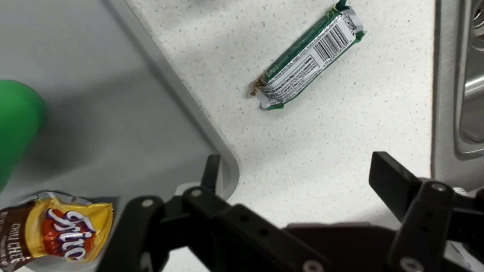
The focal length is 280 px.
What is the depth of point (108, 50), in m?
0.26
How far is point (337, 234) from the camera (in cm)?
8.9
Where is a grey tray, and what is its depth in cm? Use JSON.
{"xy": [124, 151], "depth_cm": 31.8}
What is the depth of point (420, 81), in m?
0.35
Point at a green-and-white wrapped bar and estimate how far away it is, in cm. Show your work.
Position in the image: (308, 56)
Opposite edges: (260, 104), (356, 14)
Size in pixels = sqrt((356 - 260)^2 + (104 - 14)^2) = 132 px
Actual size ≈ 13.4 cm
Depth = focal length * actual size / size in pixels = 280 * 13.4 / 132 = 28.4 cm
